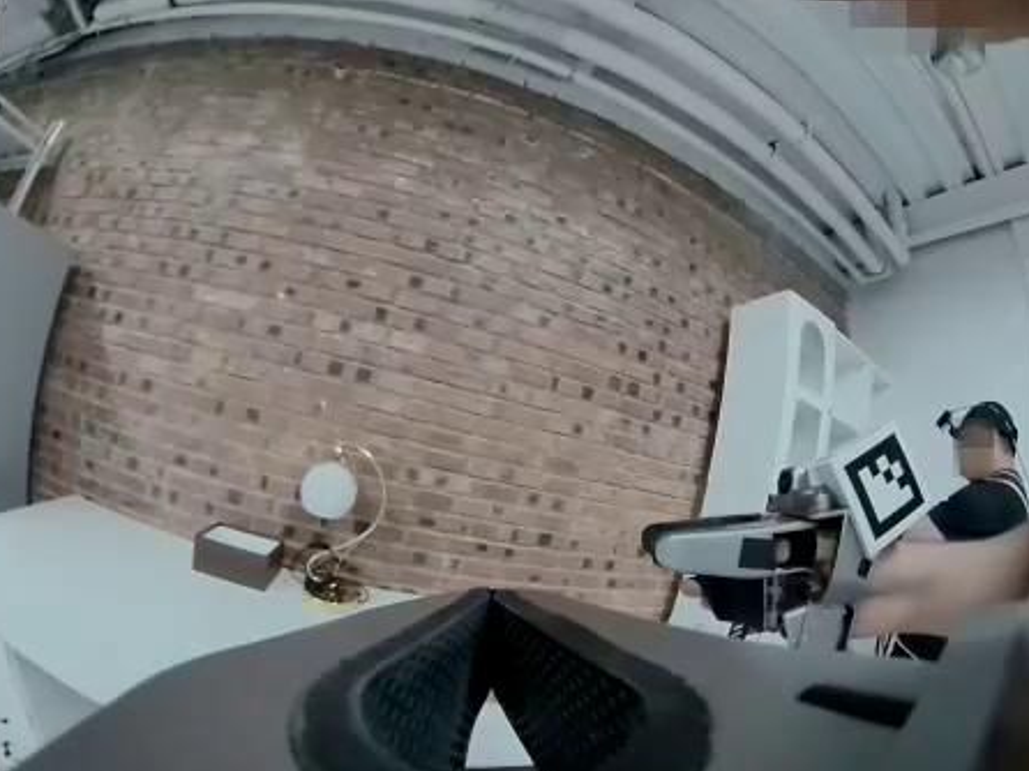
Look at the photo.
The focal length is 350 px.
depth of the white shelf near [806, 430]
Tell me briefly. Depth: 92.2 centimeters.
